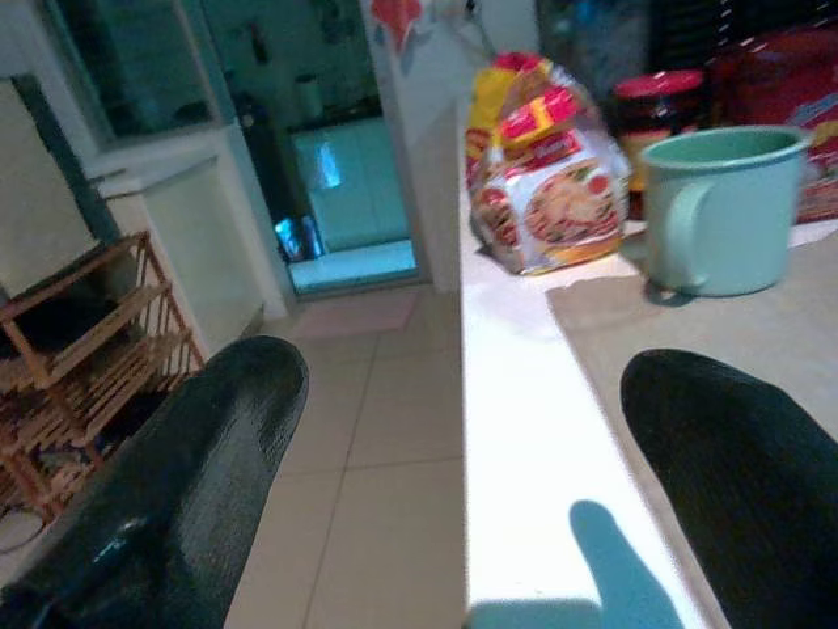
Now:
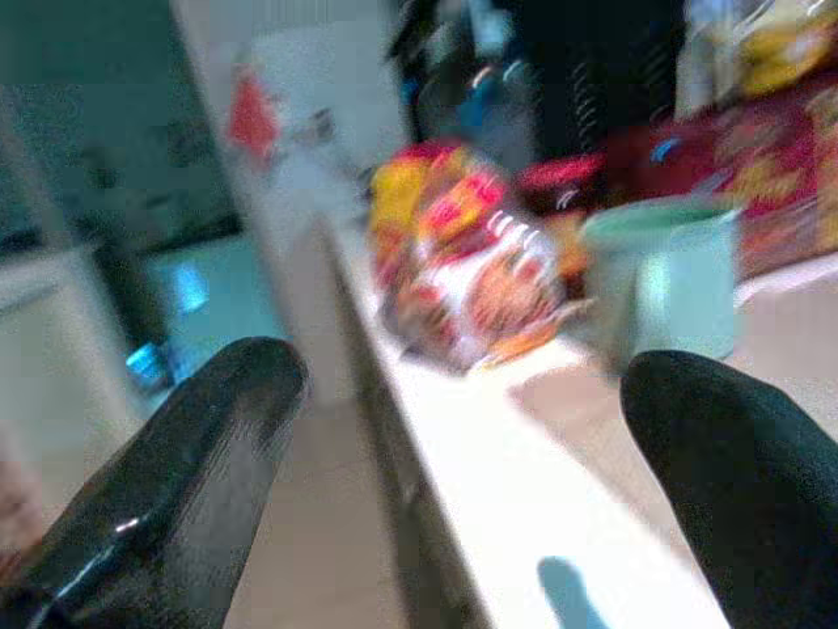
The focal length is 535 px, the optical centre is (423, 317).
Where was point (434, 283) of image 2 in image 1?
[499, 191]
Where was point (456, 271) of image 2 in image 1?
[522, 181]
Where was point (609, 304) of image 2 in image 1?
[653, 228]
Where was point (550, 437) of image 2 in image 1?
[566, 339]
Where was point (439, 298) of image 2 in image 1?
[501, 205]
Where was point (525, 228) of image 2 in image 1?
[599, 144]
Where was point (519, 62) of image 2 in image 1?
out of view
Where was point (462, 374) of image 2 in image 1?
[517, 277]
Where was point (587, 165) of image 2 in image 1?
[686, 81]
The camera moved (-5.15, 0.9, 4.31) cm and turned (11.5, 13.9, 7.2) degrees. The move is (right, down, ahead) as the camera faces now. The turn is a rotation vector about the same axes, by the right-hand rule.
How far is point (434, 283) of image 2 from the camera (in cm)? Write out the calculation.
Same point in image 1: (499, 191)
Lens distortion: small
With the camera's turn undone = (499, 191) rotated by (-11.5, -13.9, -7.2) degrees = (359, 301)
Disparity in x = 359 - 434 = -75 px
Pixels from centre = 359 - 423 = -64 px
Depth = (focal length · move right - pixels from centre · move ahead) / disparity = (535 · (-5.15) - (-64) · 4.31) / (-75) = (-2755.25 - (-275.84)) / (-75) = -2479.41 / (-75) = 33.1 cm
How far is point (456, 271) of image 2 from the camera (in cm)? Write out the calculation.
Same point in image 1: (522, 181)
Lens distortion: small
With the camera's turn undone = (522, 181) rotated by (-11.5, -13.9, -7.2) degrees = (380, 290)
Disparity in x = 380 - 456 = -76 px
Pixels from centre = 380 - 423 = -43 px
Depth = (focal length · move right - pixels from centre · move ahead) / disparity = (535 · (-5.15) - (-43) · 4.31) / (-76) = (-2755.25 - (-185.33)) / (-76) = -2569.92 / (-76) = 33.8 cm
